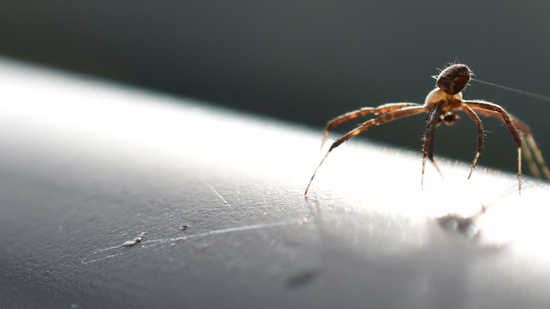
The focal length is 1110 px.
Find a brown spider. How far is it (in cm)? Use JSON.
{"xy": [445, 113], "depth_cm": 7.6}
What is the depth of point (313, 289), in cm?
3.3
